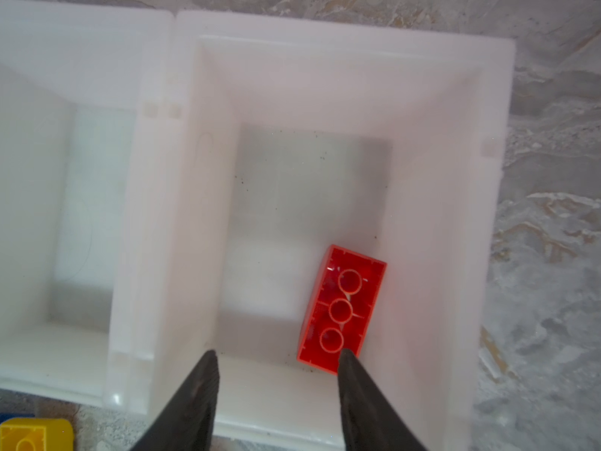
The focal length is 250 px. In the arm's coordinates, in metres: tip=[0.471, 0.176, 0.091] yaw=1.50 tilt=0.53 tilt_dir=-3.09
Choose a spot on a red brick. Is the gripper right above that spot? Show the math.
Red brick: pixel (340, 309)
Where the gripper would land: (283, 312)
Offset right in the picture ≈ 0.032 m
Offset up in the picture ≈ 0.008 m
Picture right, in the arm's axes = (cos(yaw), sin(yaw)) = (cos(1.50), sin(1.50)) = (0.071, 0.997)
Picture up, in the arm's axes = (-sin(yaw), cos(yaw)) = (-0.997, 0.071)
Move = offset right * picture right + offset up * picture up = 0.032 * (0.071, 0.997) + 0.008 * (-0.997, 0.071) = (-0.006, 0.032) m
Target = tip + move = (0.471, 0.176) + (-0.006, 0.032) = (0.465, 0.208) m
Distance to move = sqrt((-0.006)^2 + 0.032^2) = 0.033 m
Lined up (within 0.02 m)? 0.033 >= 0.02, so no
